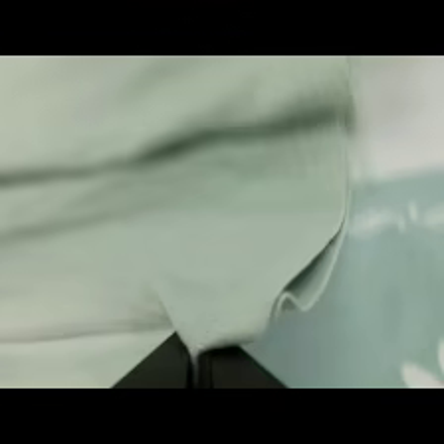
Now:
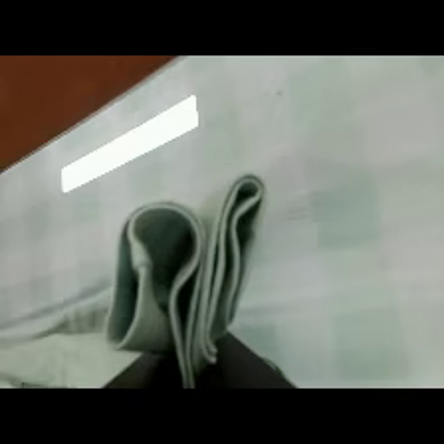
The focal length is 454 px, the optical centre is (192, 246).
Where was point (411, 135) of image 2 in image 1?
out of view
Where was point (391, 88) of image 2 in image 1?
out of view
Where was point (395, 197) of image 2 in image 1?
out of view
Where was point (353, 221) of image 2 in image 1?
out of view
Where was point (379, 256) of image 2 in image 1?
out of view
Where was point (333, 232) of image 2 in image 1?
out of view
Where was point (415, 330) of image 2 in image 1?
out of view
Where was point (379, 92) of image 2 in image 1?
out of view
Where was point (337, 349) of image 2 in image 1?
out of view
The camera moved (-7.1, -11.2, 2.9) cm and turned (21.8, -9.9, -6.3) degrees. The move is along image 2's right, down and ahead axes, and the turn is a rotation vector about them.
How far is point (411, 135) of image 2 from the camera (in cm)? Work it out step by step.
Same point in image 1: out of view, so can't triangulate
Depth ≈ 24.3 cm
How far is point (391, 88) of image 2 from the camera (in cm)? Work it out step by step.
Same point in image 1: out of view, so can't triangulate
Depth ≈ 25.2 cm
